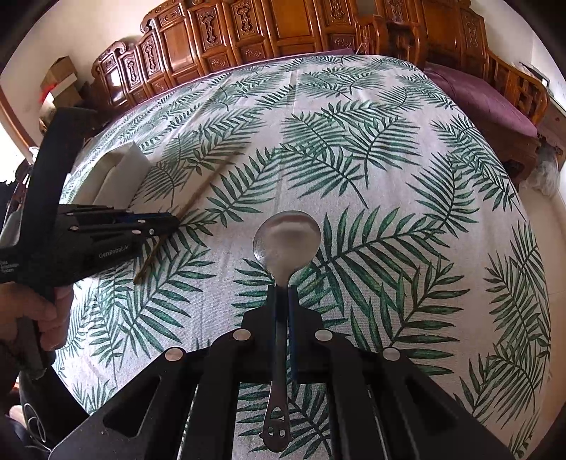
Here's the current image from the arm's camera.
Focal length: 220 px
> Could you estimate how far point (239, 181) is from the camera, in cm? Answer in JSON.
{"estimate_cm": 22.0}
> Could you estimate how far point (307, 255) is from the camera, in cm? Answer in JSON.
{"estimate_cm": 13.5}
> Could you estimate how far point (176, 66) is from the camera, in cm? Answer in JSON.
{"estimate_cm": 93.7}
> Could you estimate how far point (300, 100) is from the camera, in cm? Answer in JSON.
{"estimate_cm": 29.2}
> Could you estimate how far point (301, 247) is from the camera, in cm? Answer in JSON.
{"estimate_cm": 13.6}
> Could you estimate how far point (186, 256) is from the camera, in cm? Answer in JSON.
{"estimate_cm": 18.7}
